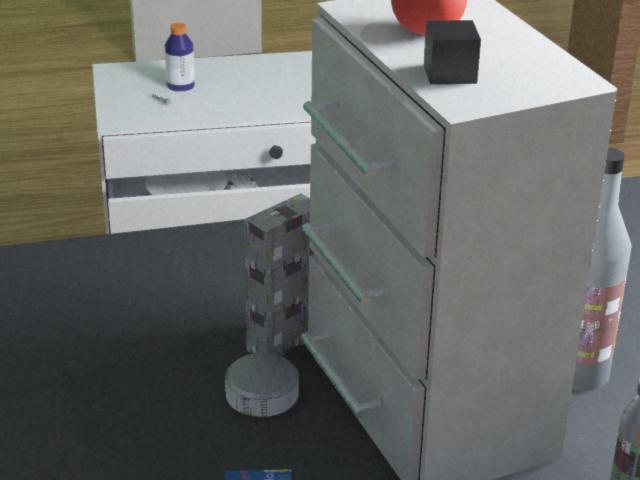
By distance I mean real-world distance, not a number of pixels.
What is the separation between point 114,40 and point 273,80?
56.71 inches

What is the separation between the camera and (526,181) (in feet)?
4.134

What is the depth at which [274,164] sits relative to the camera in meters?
2.638

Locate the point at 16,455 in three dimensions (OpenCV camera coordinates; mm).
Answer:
(-336, 239, 1485)

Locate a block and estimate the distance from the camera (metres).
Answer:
(452, 52), 1.238 metres

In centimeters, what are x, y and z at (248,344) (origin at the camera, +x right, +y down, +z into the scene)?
(-8.8, 12.8, 164.2)

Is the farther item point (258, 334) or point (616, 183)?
point (258, 334)

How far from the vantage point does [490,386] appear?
1385 mm

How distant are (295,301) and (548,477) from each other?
0.367 m

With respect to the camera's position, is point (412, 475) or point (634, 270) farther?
point (634, 270)

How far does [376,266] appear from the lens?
4.542 ft

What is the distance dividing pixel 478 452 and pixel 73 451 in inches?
17.63

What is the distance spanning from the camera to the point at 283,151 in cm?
262.6

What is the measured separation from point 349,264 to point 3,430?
0.439 m

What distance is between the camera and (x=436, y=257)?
50.14 inches

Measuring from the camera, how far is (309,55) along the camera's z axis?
112.37 inches

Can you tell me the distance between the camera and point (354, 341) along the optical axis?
1.488m

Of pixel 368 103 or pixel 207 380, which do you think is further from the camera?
pixel 207 380
